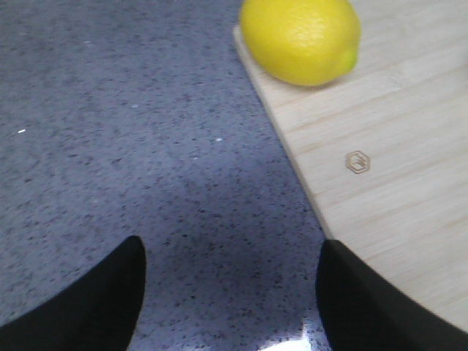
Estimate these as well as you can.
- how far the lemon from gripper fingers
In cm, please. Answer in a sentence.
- Measured at the fingertips, my distance to the lemon is 15.7 cm.
